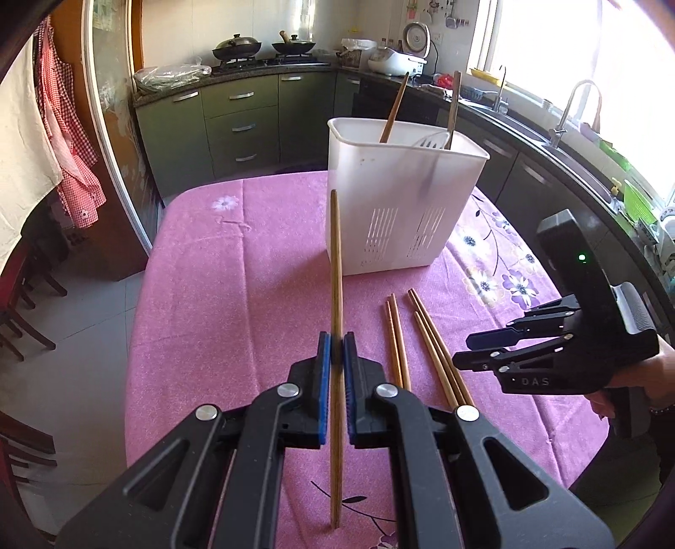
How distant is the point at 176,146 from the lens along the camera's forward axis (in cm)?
121.5

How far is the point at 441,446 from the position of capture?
0.214 feet

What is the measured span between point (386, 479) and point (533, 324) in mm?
186

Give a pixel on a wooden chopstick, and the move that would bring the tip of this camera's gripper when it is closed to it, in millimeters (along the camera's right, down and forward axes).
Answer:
(336,270), offset (1, -38, 13)

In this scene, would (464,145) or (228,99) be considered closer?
(464,145)

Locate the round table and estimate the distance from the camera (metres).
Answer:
(236, 262), 0.294 metres

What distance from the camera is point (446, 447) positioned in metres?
0.064

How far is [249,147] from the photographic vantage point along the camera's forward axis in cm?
148.9

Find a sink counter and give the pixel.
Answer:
[549, 144]

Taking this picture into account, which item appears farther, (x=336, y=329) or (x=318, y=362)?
(x=336, y=329)

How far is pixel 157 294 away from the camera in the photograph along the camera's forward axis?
25.5 cm

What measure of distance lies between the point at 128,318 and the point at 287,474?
1245 millimetres

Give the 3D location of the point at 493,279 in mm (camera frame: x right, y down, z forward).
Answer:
(217, 4, 308)

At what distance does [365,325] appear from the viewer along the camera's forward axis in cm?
25.6

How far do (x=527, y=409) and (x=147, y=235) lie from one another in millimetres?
1482

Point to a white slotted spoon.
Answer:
(430, 139)

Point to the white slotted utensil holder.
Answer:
[401,211]

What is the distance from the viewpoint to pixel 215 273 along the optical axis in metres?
0.281

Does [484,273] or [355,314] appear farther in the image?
[484,273]

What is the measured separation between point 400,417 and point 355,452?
0.502 feet

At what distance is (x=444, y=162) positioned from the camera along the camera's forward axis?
187 mm

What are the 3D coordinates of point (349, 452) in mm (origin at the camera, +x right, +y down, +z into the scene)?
(12, 145, 179)
